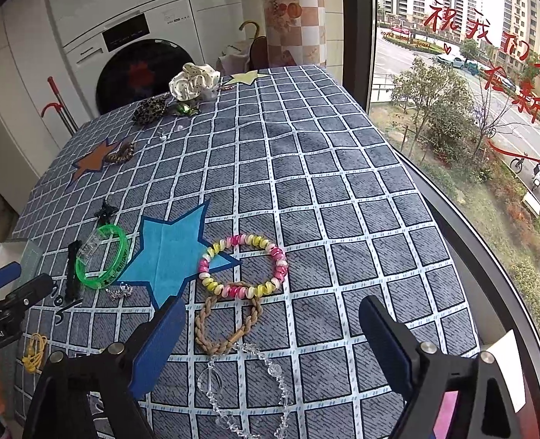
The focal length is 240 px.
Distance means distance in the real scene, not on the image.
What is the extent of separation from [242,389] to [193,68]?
472mm

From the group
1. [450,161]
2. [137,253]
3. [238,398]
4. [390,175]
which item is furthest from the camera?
[450,161]

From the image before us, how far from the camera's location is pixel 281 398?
0.127 metres

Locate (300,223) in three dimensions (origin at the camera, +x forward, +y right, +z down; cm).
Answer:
(21.5, 2.8, 0.4)

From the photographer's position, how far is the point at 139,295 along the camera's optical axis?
0.187 m

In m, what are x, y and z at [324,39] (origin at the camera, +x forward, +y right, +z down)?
(0.570, 0.168, -0.566)

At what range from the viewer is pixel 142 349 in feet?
0.216

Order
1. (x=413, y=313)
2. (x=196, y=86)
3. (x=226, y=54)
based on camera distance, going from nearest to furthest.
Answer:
(x=413, y=313), (x=196, y=86), (x=226, y=54)

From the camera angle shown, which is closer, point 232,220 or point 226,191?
point 232,220

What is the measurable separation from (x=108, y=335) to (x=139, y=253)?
3.56 inches

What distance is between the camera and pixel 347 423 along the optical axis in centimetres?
11.0

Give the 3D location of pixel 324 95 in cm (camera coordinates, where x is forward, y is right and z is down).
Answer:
(38.4, 9.9, -22.8)

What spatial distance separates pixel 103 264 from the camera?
0.213 meters

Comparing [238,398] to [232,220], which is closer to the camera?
[238,398]

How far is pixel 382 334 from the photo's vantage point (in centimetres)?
7.8

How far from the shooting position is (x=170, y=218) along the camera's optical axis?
0.239 meters

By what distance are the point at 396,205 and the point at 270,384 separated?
19.7cm

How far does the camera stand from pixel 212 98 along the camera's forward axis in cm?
42.3

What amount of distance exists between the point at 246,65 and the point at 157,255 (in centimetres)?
85.4

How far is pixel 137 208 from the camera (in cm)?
25.9

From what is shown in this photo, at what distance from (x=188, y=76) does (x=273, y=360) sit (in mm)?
462

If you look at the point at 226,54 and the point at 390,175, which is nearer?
the point at 390,175

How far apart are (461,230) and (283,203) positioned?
716mm
